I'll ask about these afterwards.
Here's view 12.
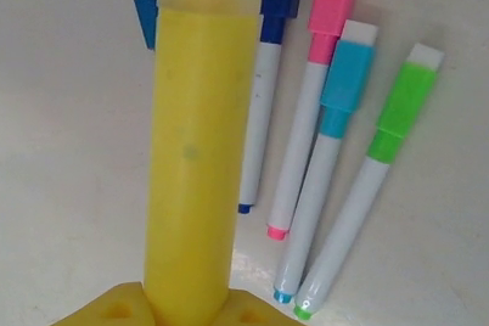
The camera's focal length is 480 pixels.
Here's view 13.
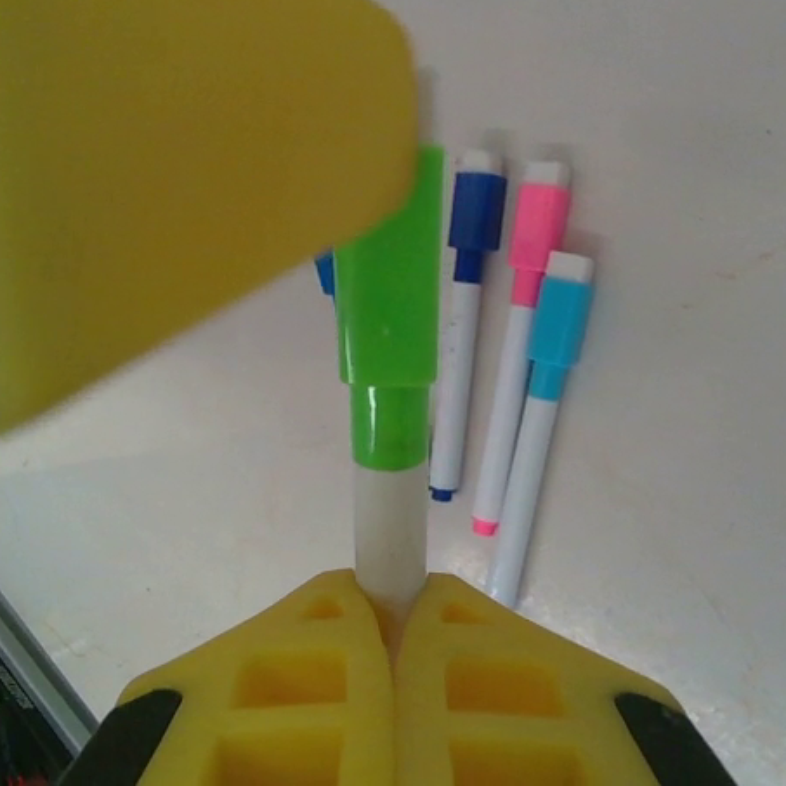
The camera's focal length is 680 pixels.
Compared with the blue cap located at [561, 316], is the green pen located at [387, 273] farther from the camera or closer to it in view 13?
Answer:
Closer.
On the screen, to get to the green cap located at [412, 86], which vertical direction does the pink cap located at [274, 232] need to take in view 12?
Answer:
Up.
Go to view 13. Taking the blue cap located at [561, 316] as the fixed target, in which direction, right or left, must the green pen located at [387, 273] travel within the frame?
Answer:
Right.
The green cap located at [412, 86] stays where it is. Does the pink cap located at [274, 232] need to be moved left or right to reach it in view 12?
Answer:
Right.
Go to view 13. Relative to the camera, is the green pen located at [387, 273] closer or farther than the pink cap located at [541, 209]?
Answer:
Closer.
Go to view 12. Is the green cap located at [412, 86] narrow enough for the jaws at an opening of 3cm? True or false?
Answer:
True.
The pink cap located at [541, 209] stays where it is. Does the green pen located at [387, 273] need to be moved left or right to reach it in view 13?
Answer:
Right.
